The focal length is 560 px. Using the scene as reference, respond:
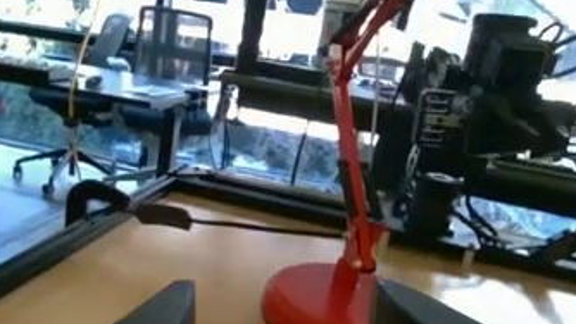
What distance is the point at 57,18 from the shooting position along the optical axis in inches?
116.28

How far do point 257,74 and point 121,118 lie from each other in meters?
1.340

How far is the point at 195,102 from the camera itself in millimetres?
2289

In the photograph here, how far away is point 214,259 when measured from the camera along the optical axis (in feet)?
1.983

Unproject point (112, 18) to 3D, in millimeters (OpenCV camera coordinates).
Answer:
(-873, -714, 2739)

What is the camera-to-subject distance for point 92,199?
659 millimetres

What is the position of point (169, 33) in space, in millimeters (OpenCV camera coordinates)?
(-568, -609, 2657)

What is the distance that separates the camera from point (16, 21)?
9.791ft

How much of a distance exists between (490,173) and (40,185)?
2.706m

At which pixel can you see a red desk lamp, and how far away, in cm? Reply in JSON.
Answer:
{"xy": [323, 314], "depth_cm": 47.6}

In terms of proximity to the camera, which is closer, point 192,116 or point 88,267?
point 88,267

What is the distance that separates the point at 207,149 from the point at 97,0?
0.983 m

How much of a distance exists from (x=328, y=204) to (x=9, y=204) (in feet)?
7.468

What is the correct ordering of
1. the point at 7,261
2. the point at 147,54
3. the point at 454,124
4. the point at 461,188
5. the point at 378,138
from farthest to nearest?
the point at 147,54 > the point at 378,138 > the point at 461,188 > the point at 454,124 > the point at 7,261

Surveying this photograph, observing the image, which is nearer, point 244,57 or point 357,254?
point 357,254

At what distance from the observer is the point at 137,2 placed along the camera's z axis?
289.2 cm

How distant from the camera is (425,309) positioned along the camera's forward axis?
0.292 feet

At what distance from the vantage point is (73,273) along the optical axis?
0.501m
